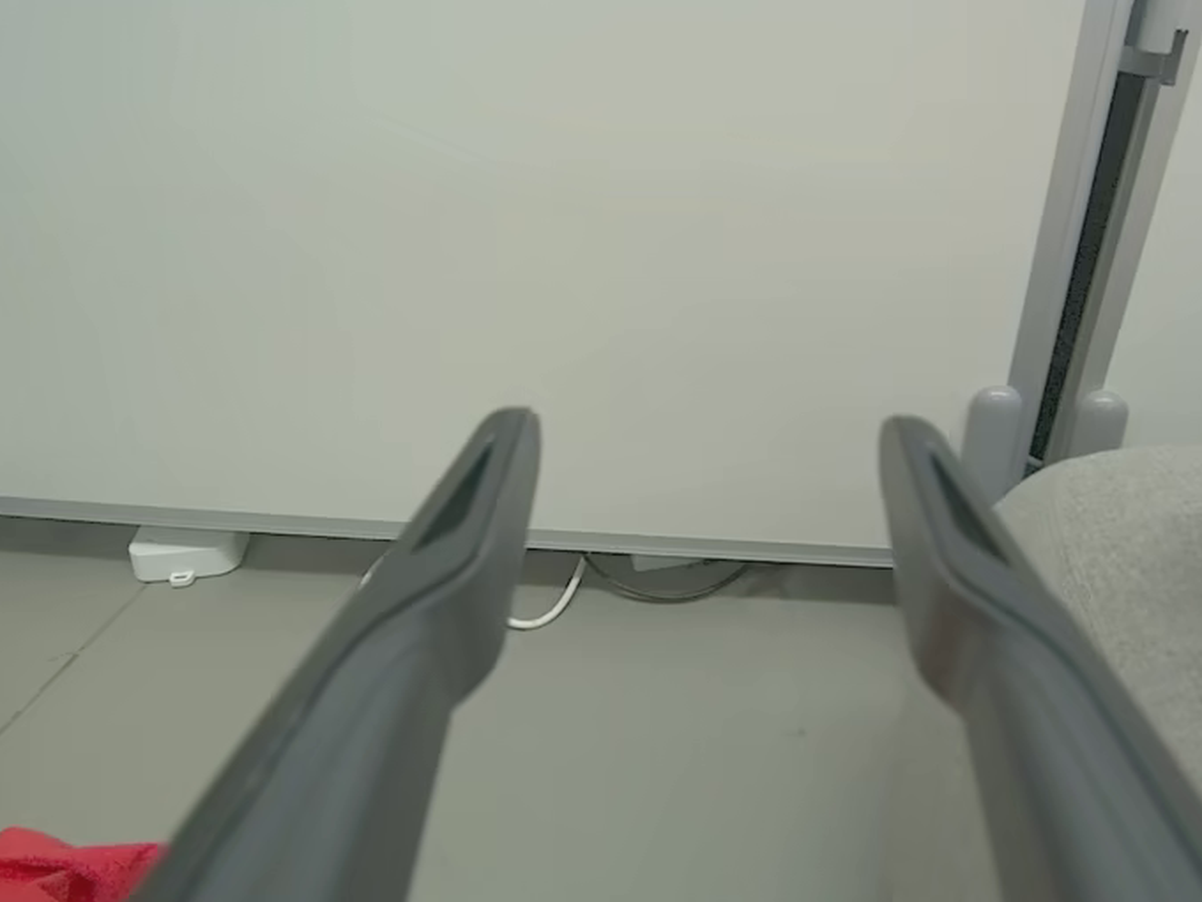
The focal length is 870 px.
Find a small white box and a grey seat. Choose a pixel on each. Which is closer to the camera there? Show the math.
Small white box: at (177, 556), depth ≈ 79.4 cm
Grey seat: at (1151, 529), depth ≈ 33.9 cm
Depths: 33.9 < 79.4
Closer to the camera: grey seat
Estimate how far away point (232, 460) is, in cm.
73.9
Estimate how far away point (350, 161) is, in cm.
61.1
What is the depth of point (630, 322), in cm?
65.8
